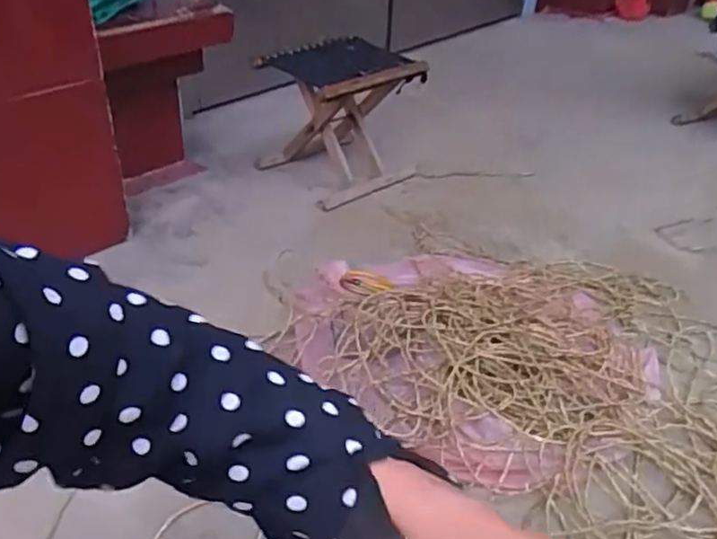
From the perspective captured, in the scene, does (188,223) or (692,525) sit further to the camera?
(188,223)

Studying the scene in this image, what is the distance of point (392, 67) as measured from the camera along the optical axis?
1571 millimetres

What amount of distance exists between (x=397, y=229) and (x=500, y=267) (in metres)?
0.29

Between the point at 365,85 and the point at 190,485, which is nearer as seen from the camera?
the point at 190,485

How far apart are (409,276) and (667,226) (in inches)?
30.81

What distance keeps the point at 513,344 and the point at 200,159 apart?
1.19m

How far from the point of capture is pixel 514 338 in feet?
3.81

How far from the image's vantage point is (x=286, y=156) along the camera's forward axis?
1.81 m

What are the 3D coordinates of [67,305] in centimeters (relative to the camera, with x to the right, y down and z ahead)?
(-12.9, 1.6, 29.0)

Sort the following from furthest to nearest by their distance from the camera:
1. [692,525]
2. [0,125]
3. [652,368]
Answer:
[0,125], [652,368], [692,525]

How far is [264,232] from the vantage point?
147.2 centimetres

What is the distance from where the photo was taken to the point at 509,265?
1.47 metres

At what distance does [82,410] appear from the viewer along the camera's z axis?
29.5 centimetres

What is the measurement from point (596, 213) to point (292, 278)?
902 millimetres

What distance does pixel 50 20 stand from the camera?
1453 mm

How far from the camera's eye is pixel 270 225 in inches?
58.01

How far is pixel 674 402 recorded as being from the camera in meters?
1.14

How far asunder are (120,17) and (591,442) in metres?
1.25

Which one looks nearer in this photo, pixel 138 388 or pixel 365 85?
pixel 138 388

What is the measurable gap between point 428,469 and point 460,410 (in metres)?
0.68

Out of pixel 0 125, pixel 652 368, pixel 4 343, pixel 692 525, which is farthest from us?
pixel 0 125

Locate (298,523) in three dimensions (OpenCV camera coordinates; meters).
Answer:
(-0.032, 0.132, 0.339)

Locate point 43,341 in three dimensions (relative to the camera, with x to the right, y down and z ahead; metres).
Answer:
(-0.135, 0.031, 0.279)
